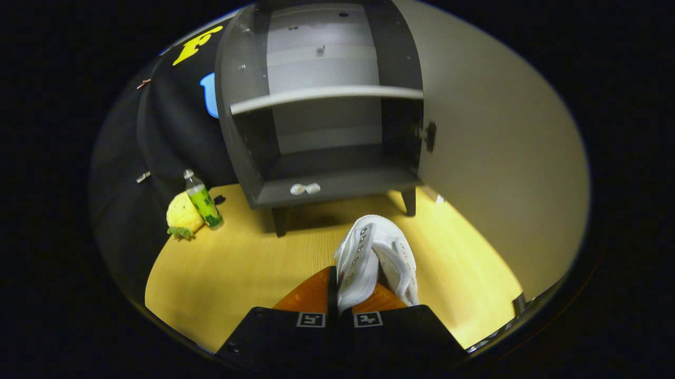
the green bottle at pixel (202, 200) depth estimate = 362 millimetres
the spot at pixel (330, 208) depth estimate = 494 millimetres
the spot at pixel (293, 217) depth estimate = 466 millimetres
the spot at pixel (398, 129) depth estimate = 402 millimetres
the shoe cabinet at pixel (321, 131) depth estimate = 541 millimetres
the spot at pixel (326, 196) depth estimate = 325 millimetres
